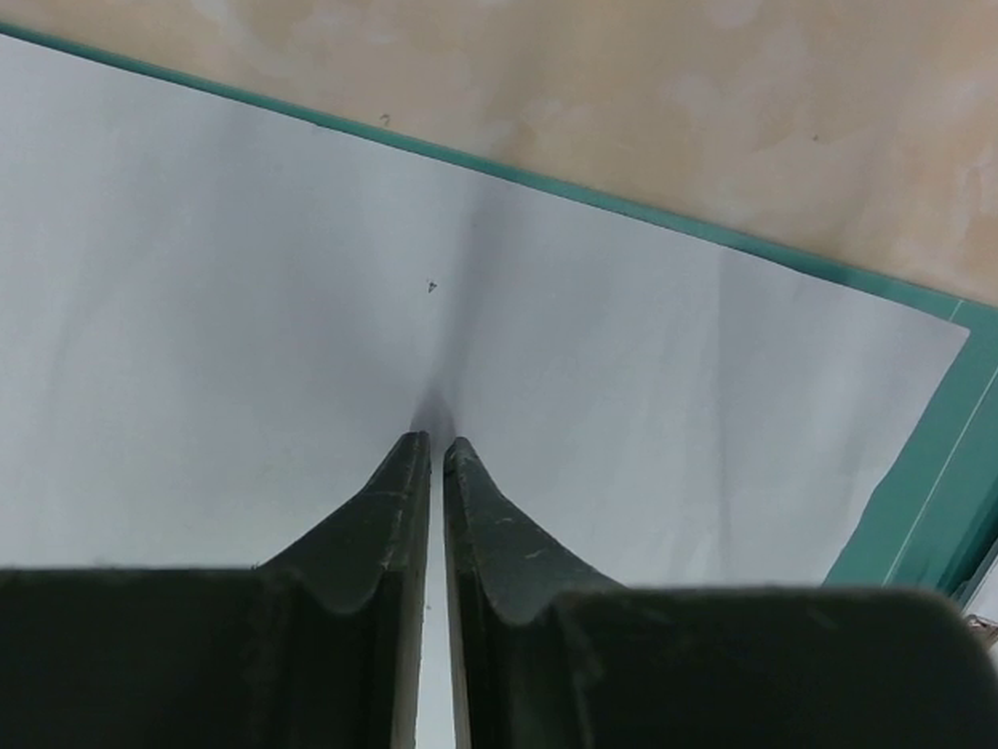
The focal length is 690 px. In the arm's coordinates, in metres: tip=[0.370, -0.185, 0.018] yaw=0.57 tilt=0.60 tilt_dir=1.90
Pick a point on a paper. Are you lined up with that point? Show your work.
Paper: pixel (171, 292)
Where the gripper would land if lowered vertically: (428, 450)
Error right in the image ≈ -0.051 m
Error up in the image ≈ 0.036 m
Image right, in the arm's axes = (cos(yaw), sin(yaw)) = (cos(0.57), sin(0.57)) = (0.842, 0.540)
Image up, in the arm's axes = (-sin(yaw), cos(yaw)) = (-0.540, 0.842)
Move = error right × image right + error up × image up = -0.051 × (0.842, 0.540) + 0.036 × (-0.540, 0.842) = (-0.062, 0.003) m
New position = tip + move = (0.370, -0.185) + (-0.062, 0.003) = (0.308, -0.182) m
Length of the move = √((-0.062)² + 0.003²) = 0.062 m
Lined up (within 0.02 m)? 0.062 ≥ 0.02, so no
